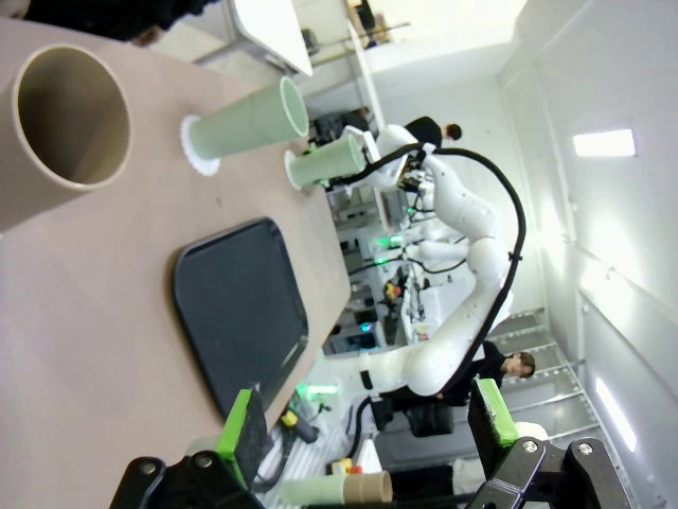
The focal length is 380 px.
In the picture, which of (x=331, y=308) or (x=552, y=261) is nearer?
(x=331, y=308)

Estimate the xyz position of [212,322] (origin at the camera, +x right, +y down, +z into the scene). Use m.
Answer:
(-0.167, 0.082, 0.493)

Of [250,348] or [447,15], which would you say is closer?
[250,348]

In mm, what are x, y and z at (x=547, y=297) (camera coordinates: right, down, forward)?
(2749, 478, 4597)

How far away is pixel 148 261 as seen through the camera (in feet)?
1.322

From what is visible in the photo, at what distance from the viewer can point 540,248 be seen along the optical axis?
177.61 inches

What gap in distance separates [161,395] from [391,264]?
2165 mm

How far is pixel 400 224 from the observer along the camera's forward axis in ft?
8.218

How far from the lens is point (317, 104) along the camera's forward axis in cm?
395.2

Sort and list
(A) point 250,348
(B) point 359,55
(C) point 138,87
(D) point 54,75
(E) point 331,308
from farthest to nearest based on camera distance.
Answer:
1. (B) point 359,55
2. (E) point 331,308
3. (A) point 250,348
4. (C) point 138,87
5. (D) point 54,75

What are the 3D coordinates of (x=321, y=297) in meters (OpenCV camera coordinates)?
(-0.040, 0.085, 0.910)

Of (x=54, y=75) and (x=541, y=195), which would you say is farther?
(x=541, y=195)

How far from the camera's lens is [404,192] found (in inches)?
99.27

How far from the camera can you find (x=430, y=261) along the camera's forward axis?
2.525 metres

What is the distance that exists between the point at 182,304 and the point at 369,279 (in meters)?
1.955

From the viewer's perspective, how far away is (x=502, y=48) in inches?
133.68

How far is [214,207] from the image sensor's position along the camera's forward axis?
55.3 cm

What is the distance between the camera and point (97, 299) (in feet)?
1.055

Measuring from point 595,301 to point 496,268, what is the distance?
121.70 inches

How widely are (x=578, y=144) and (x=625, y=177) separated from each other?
2.306 ft

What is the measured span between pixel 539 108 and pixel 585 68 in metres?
1.187

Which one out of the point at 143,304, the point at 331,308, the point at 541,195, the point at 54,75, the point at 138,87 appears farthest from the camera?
the point at 541,195

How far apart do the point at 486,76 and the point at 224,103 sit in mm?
4727
